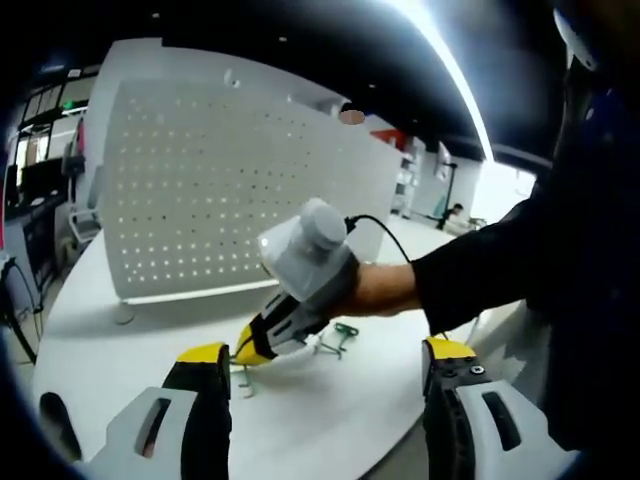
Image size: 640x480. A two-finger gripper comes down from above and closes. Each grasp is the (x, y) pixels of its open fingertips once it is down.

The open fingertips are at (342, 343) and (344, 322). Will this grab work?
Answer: Yes

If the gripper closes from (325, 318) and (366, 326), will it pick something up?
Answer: No

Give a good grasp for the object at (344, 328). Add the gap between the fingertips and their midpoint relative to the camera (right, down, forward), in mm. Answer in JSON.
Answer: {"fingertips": [[323, 327], [366, 336]], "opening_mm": 76, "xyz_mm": [37, 148, 338]}

